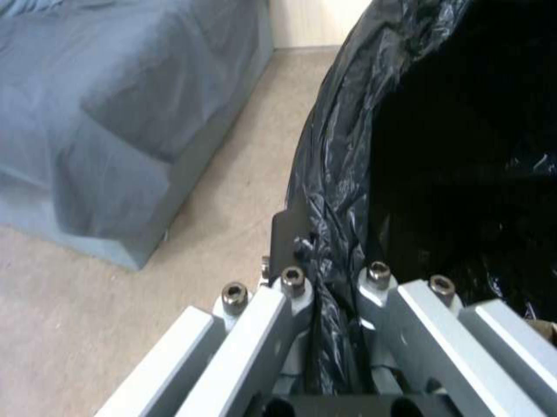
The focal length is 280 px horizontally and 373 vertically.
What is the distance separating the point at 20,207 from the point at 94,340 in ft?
1.024

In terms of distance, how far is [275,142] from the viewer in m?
0.743

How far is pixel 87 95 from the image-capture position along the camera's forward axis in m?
0.406

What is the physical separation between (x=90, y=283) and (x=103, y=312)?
0.286ft

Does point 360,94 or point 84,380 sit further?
point 84,380

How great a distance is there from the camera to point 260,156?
2.385 ft

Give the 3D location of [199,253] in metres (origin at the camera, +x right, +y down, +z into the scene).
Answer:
(-0.165, 0.068, 0.591)

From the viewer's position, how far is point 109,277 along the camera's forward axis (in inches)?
23.94

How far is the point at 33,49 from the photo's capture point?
0.586 metres

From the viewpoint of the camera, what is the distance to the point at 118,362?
19.47 inches

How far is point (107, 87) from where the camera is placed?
1.398 feet

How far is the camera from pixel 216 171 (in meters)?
0.732

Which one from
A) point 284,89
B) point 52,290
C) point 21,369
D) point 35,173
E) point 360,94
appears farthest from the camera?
point 284,89

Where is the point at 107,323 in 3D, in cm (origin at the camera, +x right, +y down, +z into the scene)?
(-33.3, 16.5, 54.5)

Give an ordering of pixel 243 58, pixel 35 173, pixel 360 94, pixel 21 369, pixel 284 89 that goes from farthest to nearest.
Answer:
1. pixel 284 89
2. pixel 243 58
3. pixel 21 369
4. pixel 35 173
5. pixel 360 94

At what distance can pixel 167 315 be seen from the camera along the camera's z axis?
525 mm

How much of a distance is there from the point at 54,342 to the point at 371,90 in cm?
68.3

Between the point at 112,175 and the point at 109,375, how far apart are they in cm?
26.3

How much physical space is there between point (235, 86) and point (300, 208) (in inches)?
25.98

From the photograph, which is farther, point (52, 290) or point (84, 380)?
point (52, 290)

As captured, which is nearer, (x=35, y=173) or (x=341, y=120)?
(x=341, y=120)

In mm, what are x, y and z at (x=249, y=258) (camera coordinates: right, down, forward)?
(-57, 70, 558)

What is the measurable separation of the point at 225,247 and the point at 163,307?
0.473 feet
